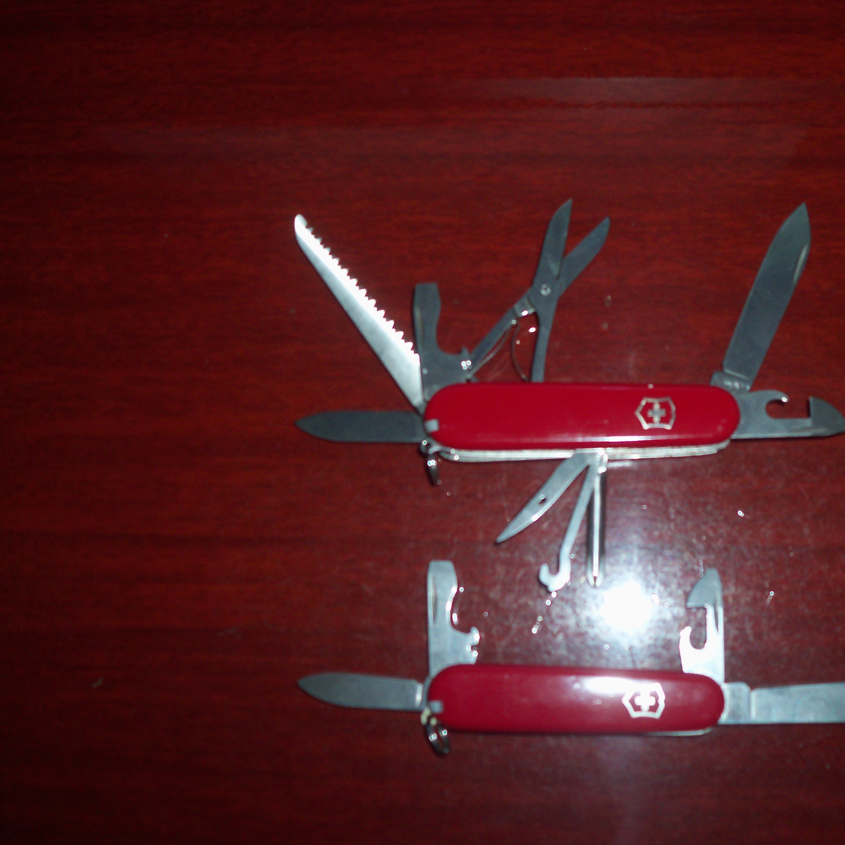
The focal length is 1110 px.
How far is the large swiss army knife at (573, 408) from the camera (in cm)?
32.8
